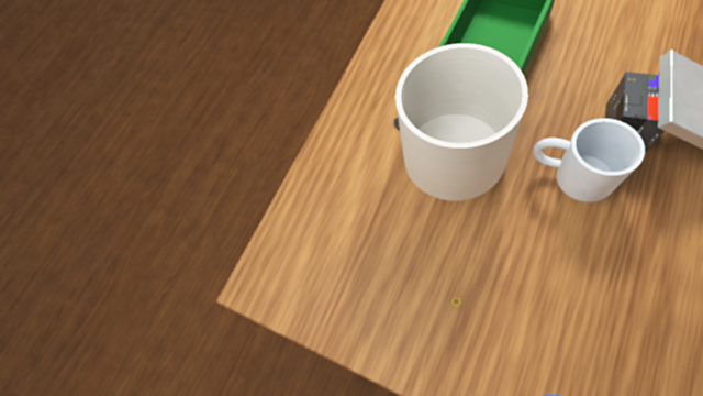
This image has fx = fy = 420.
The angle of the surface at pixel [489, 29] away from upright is 90 degrees.
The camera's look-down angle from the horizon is 63 degrees.
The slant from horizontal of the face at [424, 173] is 89 degrees.
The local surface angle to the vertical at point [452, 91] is 1 degree.
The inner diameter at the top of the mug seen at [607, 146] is 66 mm.
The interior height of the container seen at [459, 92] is 129 mm.
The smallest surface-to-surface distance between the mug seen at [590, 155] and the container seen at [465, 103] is 26 mm.
